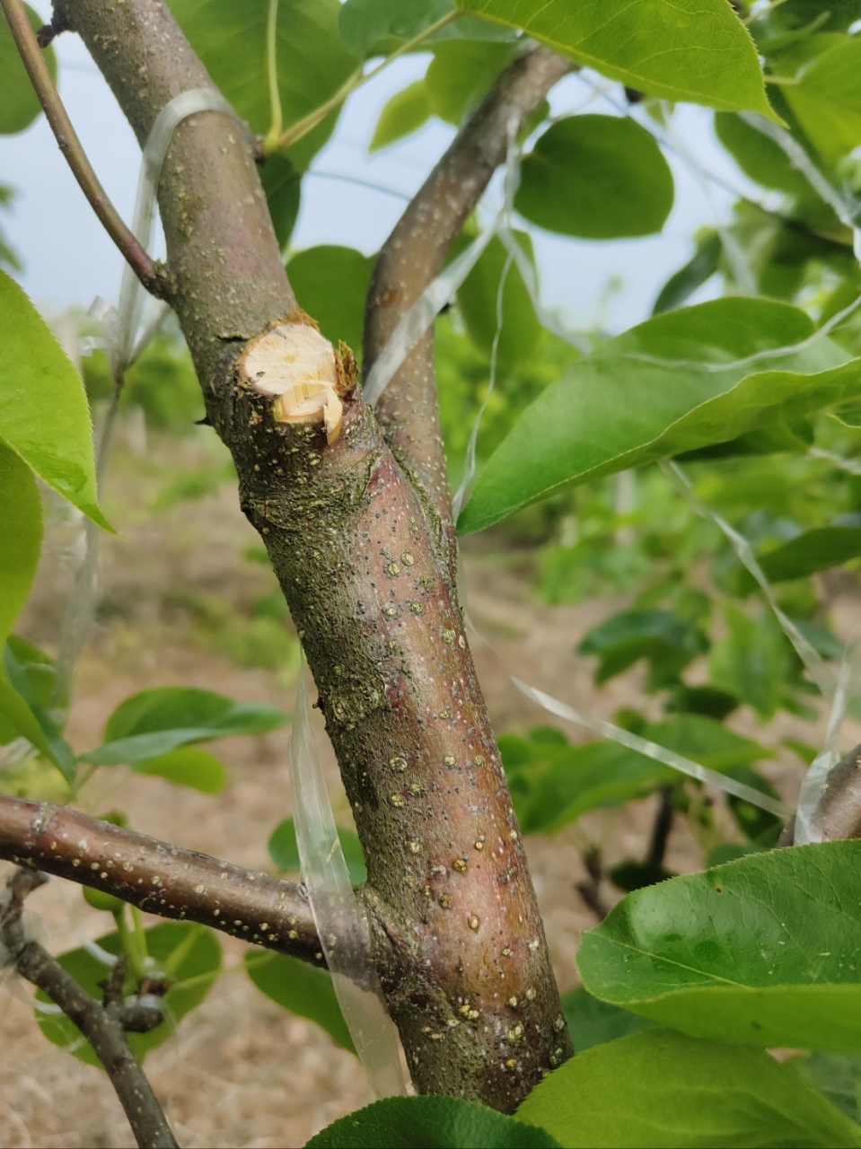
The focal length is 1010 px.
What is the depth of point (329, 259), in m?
0.303
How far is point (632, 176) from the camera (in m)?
0.297
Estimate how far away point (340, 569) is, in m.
0.195
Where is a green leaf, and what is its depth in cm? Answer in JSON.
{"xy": [177, 723], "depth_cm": 31.4}
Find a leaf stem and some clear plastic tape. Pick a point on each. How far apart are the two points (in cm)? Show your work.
Leaf stem: at (343, 90), depth ≈ 25.1 cm
Clear plastic tape: at (338, 907), depth ≈ 19.5 cm
Offset across the image ≈ 18.5 cm
Depth offset = 25.1 - 19.5 = 5.6 cm
Distance = √(offset across the image² + depth offset²) = √(18.5² + 5.6²) = 19.3 cm
